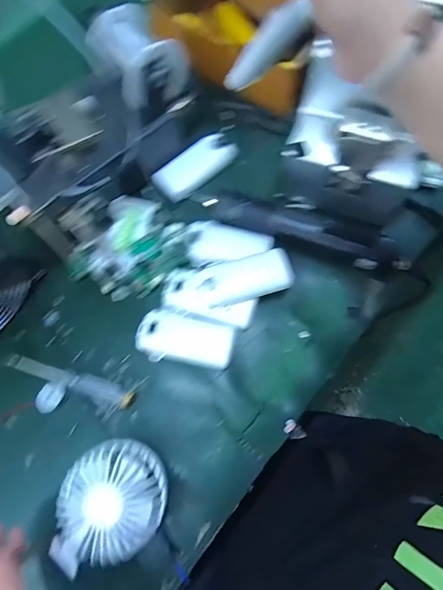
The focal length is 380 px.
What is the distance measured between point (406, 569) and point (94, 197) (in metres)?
0.392

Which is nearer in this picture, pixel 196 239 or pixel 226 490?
pixel 226 490

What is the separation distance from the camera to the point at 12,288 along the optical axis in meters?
0.388

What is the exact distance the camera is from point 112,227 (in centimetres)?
42.1

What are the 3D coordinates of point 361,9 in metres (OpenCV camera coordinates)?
(0.082, -0.166, 0.221)

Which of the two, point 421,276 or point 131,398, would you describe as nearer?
point 131,398

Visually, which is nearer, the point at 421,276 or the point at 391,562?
the point at 391,562

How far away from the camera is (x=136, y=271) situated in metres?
0.408

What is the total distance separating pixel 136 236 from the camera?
0.421m

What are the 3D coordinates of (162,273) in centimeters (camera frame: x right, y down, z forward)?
(-6.4, -2.4, 41.0)

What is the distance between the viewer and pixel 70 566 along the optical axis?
0.312 m

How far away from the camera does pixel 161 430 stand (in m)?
0.372

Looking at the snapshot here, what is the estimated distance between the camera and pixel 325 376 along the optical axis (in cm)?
38.1

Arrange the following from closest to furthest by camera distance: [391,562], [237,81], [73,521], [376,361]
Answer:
[391,562] < [73,521] < [237,81] < [376,361]

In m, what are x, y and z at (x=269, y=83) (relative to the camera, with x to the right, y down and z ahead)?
(0.060, -0.267, 0.479)

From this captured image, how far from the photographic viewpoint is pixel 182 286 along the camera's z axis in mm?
396

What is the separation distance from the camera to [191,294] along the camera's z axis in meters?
0.391

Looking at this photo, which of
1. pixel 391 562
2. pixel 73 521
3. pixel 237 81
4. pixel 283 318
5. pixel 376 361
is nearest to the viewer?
pixel 391 562

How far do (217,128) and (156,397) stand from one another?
1.085 feet

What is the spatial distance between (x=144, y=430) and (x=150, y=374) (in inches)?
2.11

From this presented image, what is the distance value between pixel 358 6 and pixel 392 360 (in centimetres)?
104.3

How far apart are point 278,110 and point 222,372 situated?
349 millimetres

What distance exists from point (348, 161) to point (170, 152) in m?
0.211
